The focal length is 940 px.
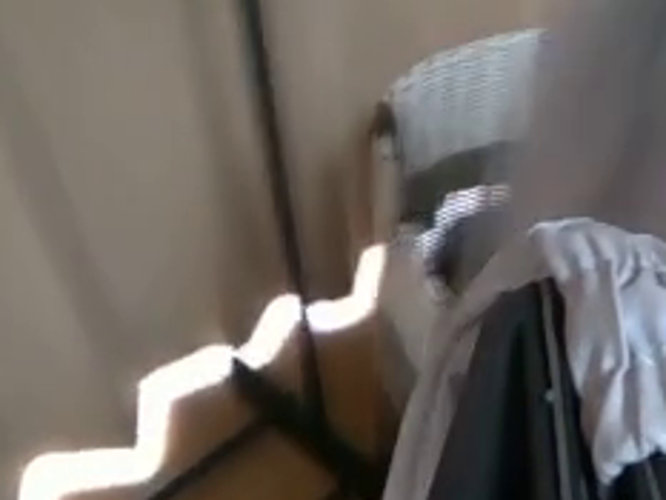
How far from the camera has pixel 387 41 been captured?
1.22 meters

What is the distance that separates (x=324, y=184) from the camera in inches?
49.57

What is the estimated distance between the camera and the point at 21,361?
1074 mm

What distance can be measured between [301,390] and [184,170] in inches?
13.85

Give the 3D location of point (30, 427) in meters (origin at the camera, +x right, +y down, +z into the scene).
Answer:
(-0.340, 0.204, 1.129)

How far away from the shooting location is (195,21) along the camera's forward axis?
101.8cm

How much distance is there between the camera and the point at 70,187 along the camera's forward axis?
1.02 metres

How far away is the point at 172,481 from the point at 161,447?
57 mm

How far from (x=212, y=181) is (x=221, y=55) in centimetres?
15.2

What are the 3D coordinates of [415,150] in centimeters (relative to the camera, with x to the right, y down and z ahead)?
(9.8, -11.6, 109.9)

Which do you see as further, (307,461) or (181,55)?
(307,461)

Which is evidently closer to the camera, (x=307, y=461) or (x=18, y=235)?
(x=18, y=235)

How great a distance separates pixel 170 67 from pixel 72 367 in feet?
1.17

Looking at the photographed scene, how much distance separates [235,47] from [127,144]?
0.15 m

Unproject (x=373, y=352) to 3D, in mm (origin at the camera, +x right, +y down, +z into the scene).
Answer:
(57, 143, 1322)

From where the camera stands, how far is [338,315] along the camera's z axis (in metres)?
1.38

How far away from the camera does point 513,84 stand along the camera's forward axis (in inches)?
45.35

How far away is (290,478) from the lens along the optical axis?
1213 mm

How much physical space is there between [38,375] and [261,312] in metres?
0.32

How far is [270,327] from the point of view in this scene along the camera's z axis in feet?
4.39

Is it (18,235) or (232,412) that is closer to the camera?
(18,235)
